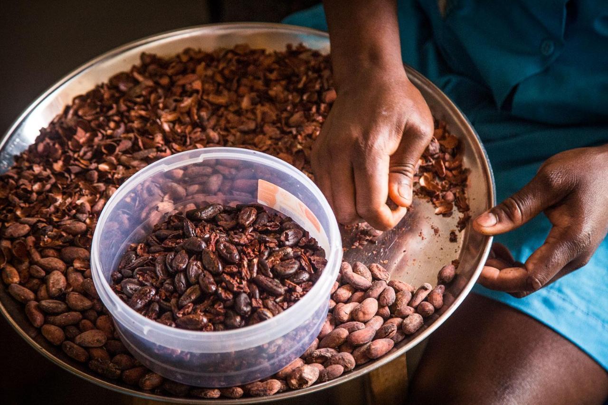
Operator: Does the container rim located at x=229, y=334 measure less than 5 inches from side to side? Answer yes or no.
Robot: No.
